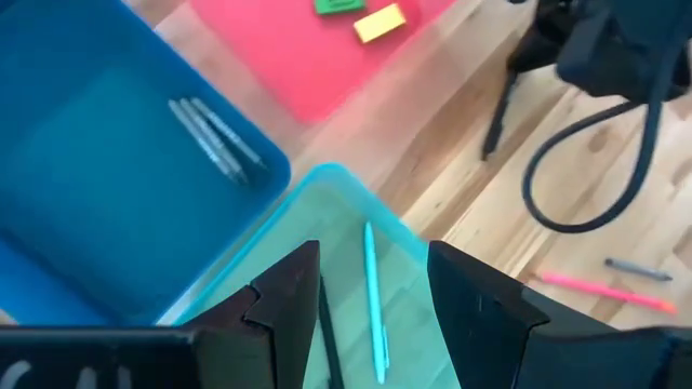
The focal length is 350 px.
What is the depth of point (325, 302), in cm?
31.2
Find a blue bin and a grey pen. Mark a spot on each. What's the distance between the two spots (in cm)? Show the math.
Blue bin: pixel (125, 214), depth ≈ 28.1 cm
Grey pen: pixel (198, 103), depth ≈ 29.0 cm
Offset in the image plane ≈ 10.7 cm
Depth offset = 29.0 − 28.1 = 0.9 cm
Straight-line distance = √(offset in the image plane² + depth offset²) = √(10.7² + 0.9²) = 10.7 cm
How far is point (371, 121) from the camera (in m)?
0.33
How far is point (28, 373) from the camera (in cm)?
3.6
